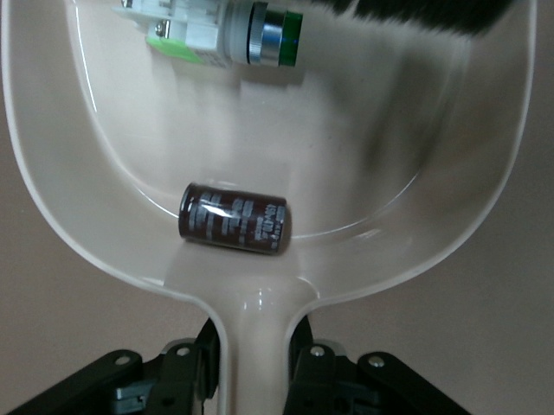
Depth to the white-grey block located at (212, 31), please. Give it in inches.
About 6.1 in.
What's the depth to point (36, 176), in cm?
About 15.3 cm.
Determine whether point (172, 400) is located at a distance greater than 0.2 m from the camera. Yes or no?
No.
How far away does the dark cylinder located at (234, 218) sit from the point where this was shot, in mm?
About 174 mm.
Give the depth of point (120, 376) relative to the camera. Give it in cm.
About 10.2 cm.
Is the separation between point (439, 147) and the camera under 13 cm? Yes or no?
No.
